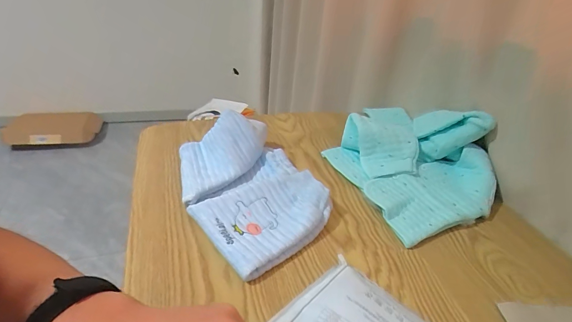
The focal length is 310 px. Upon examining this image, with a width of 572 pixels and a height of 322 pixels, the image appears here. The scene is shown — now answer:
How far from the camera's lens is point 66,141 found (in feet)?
6.004

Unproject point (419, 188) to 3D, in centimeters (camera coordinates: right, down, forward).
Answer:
(22.2, 4.6, 52.0)

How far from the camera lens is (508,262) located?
431 millimetres

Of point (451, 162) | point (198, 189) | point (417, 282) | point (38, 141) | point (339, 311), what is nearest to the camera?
point (339, 311)

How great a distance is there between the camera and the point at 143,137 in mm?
584

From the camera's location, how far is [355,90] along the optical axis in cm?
134.3

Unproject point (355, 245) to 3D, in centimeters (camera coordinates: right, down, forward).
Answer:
(9.4, 11.5, 42.5)

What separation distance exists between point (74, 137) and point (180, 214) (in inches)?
71.84

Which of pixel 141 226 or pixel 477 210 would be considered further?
pixel 477 210

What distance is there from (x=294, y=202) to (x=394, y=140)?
9.97 inches

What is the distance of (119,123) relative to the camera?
2102 millimetres

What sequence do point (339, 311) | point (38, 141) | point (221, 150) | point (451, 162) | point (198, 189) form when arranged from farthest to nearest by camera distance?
1. point (38, 141)
2. point (451, 162)
3. point (221, 150)
4. point (198, 189)
5. point (339, 311)

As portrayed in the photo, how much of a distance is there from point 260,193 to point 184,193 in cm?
10.8

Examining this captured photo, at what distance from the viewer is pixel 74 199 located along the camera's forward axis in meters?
1.499

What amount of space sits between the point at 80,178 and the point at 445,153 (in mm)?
1679

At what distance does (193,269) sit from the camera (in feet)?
1.183

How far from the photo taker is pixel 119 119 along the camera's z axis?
212.5cm

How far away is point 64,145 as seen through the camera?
179.6cm

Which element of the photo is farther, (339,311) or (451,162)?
(451,162)

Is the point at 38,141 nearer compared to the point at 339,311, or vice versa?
the point at 339,311

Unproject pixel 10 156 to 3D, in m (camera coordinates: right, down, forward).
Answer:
(-1.478, -0.022, 1.673)

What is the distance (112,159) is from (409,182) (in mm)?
1732

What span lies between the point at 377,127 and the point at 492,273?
11.27 inches
